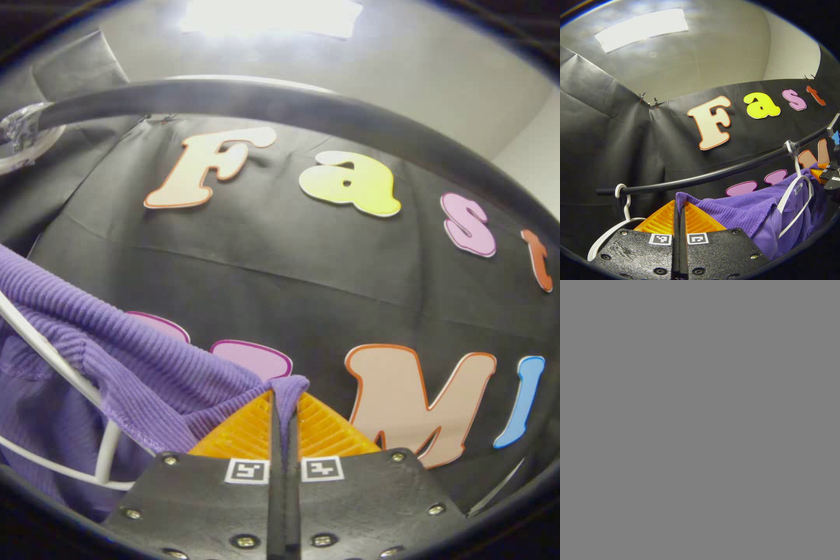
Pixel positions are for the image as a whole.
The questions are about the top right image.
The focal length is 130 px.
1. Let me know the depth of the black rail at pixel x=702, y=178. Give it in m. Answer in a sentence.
The distance between the lens and the black rail at pixel x=702, y=178 is 0.186 meters.
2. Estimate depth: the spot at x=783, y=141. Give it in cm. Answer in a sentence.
The spot at x=783, y=141 is at a depth of 54.1 centimeters.
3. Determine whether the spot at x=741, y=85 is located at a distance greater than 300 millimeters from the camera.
Yes.
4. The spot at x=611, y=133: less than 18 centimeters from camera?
No.
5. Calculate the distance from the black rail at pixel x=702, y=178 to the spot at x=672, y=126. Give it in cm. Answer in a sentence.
The black rail at pixel x=702, y=178 and the spot at x=672, y=126 are 58.8 centimeters apart.
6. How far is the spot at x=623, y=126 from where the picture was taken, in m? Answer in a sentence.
The spot at x=623, y=126 sits 0.449 meters from the camera.
